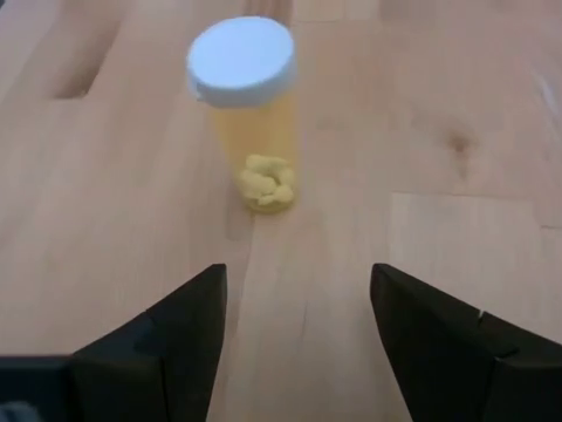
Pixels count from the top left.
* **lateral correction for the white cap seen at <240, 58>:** Left 1.6 centimetres.
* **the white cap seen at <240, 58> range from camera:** 9.0 centimetres.
